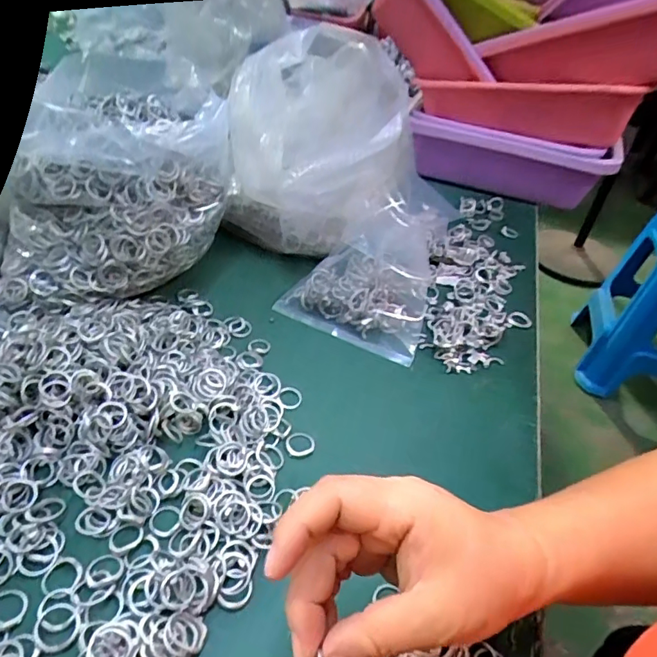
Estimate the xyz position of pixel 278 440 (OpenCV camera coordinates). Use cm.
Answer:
(-3.8, 8.5, 38.3)

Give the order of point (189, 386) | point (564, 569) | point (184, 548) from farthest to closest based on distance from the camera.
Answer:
1. point (189, 386)
2. point (184, 548)
3. point (564, 569)

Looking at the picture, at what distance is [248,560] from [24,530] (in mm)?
138

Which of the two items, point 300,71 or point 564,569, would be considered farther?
point 300,71

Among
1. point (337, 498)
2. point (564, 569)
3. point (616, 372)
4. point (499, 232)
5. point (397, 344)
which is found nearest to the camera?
point (337, 498)

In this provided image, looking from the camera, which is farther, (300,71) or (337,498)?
(300,71)

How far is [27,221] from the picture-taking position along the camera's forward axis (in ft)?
1.432

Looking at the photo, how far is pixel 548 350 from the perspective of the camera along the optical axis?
1573mm

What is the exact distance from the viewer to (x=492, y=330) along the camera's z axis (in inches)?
19.05

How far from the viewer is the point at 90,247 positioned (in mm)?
426

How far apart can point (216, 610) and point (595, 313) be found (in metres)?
1.533

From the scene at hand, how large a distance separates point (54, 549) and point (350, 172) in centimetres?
36.7

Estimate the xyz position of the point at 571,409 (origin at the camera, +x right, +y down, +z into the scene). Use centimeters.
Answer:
(65.2, 21.7, 135.9)

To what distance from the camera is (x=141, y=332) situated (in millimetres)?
427

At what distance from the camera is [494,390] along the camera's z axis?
439 mm

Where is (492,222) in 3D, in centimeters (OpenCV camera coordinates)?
(21.2, -13.8, 65.5)

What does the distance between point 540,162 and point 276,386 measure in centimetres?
46.2

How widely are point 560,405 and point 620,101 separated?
37.96 inches

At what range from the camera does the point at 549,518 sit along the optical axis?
0.257m

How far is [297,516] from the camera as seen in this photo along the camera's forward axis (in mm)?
205

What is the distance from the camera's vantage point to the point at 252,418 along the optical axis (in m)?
0.388

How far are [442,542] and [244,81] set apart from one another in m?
0.449

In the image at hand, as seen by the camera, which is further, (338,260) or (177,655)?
(338,260)
